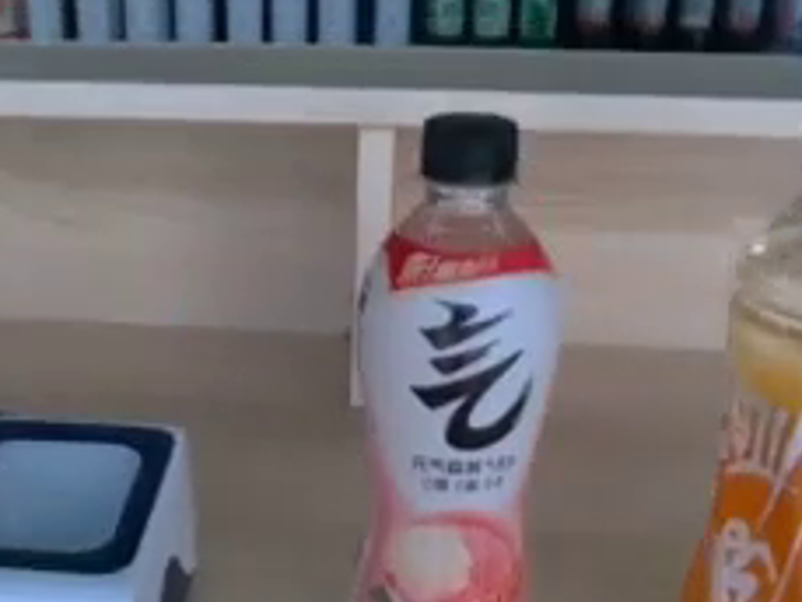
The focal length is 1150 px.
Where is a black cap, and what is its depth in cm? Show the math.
Location: (471, 141)
Opposite edges: (422, 148), (516, 148)
Size in pixels = 516 - 422 = 94 px
Actual size ≈ 2.7 cm
Depth = focal length × actual size / size in pixels = 1150 × 2.7 / 94 = 33.0 cm
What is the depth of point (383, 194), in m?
0.581
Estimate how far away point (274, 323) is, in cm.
73.2
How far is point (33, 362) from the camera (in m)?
0.690
